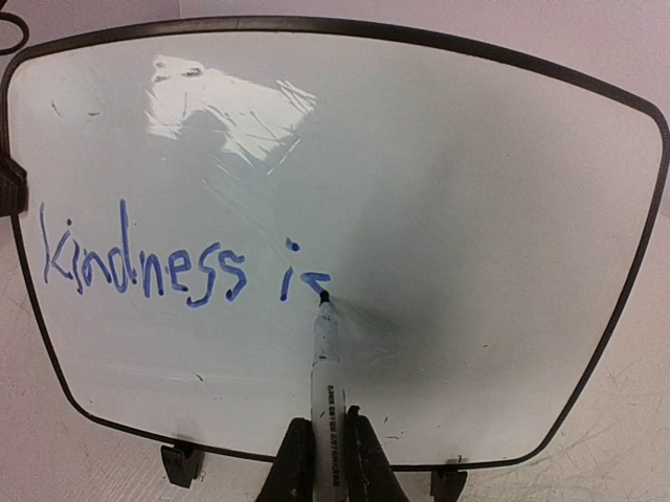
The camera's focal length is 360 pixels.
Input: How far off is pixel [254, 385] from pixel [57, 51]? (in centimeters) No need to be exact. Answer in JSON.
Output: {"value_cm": 16}
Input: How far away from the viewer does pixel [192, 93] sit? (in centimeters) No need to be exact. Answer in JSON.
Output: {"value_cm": 10}
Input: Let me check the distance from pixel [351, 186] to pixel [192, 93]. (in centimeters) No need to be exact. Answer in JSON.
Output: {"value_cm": 6}
